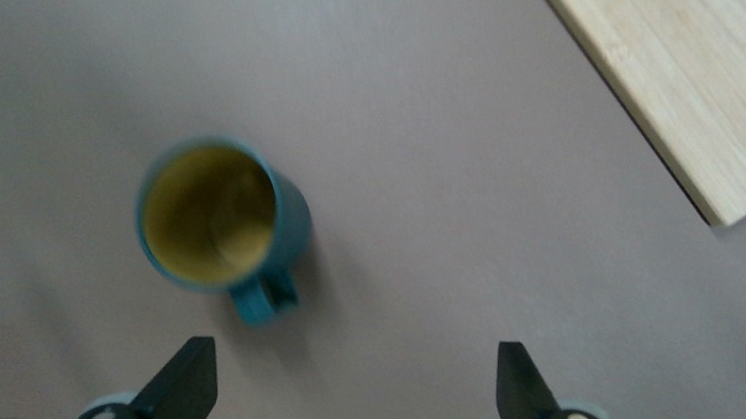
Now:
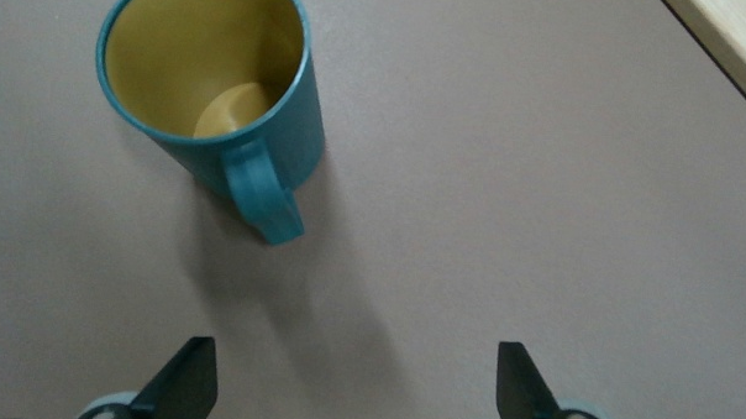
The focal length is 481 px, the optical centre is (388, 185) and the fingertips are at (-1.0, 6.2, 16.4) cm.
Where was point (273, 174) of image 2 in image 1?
[265, 299]
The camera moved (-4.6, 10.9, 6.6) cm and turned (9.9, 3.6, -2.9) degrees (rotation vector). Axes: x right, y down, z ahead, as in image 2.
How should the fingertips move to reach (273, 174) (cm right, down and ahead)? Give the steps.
Match in image 1: (265, 299)
Lens distortion: small
Corrected for the turn = (265, 299) rotated by (-9.9, -3.6, 2.9) degrees = (216, 387)
Shift in y = 387 − 174 = 213 px
Pixels from centre = 387 − 185 = 202 px
Depth = (focal length × move down − pixels from centre × move ahead) / shift = (481 × 10.9 − 202 × 6.6) / 213 = (5242.9 − 1333.2) / 213 = 3909.7 / 213 = 18.4 cm
Right of the camera = (x − centre x) × depth / focal length = (273 − 388) × 18.4 / 481 = -4.4 cm
Down from the camera = (y − centre y) × depth / focal length = (174 − 185) × 18.4 / 481 = -0.4 cm
From the fingertips = (right, down, depth) − fingertips = (-4.4, -0.4, 18.4) − (-1.0, 6.2, 16.4) = (-3.4, -6.6, 2.0) cm
Between the fingers? no
